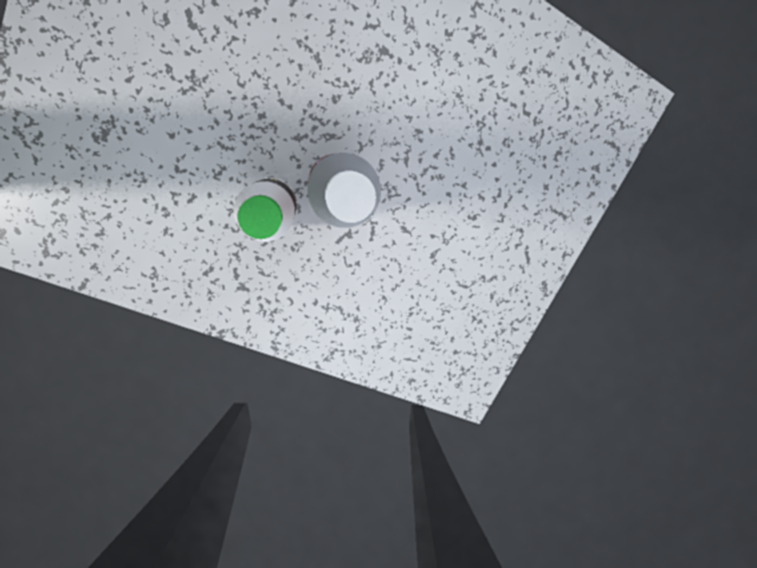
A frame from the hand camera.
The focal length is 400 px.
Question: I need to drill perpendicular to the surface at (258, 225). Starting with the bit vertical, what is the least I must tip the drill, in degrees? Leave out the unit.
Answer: 0

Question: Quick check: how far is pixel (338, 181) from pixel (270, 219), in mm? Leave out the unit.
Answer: 72

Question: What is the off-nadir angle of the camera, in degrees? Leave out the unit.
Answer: 20

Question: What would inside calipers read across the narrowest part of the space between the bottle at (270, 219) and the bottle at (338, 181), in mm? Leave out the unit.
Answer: 14

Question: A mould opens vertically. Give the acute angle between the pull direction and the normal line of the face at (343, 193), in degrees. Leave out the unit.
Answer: 0

